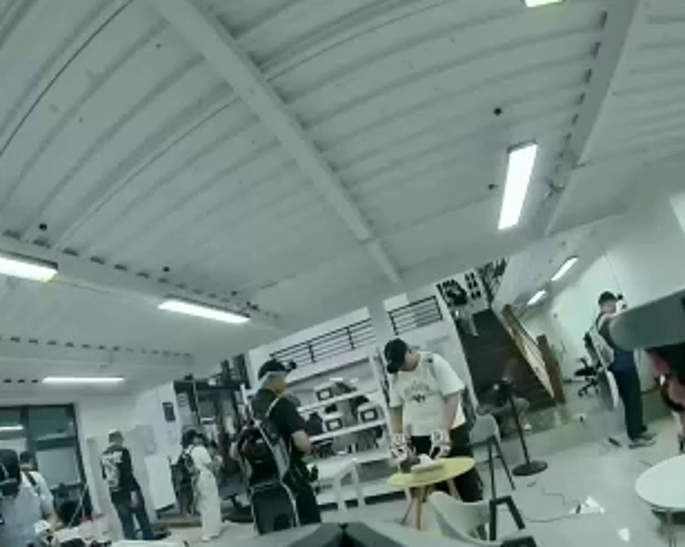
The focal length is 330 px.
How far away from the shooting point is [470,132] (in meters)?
2.30

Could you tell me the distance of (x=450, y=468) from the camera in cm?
166.7

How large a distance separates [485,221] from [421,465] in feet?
9.34

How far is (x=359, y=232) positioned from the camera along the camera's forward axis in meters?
2.87

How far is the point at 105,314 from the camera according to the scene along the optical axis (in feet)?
10.04

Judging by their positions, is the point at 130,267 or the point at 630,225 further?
the point at 630,225

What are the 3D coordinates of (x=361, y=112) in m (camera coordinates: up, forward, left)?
(0.944, 1.951, -0.111)

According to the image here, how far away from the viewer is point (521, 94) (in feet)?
6.62

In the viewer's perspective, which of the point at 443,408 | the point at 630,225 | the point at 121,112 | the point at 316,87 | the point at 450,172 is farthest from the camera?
the point at 630,225

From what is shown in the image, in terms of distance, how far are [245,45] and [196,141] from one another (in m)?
0.61

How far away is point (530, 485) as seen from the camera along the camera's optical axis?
246.4 centimetres

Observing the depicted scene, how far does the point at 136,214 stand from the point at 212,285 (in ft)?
4.58

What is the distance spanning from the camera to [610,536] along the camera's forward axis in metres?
1.28

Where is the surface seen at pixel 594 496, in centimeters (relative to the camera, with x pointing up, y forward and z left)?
(-156.5, 182.7, -195.6)

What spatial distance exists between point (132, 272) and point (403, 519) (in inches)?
133.80

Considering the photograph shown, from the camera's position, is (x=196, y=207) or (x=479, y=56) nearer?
(x=479, y=56)

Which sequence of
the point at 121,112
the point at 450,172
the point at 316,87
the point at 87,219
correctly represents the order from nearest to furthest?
the point at 121,112 < the point at 316,87 < the point at 87,219 < the point at 450,172

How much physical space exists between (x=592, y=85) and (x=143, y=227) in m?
3.23

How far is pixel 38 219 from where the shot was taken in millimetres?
1740

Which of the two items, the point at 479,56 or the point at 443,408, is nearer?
the point at 479,56

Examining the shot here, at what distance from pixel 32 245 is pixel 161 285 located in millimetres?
1193

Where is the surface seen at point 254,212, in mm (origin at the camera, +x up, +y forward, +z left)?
(479, 2559, 661)

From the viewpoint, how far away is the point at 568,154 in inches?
103.24
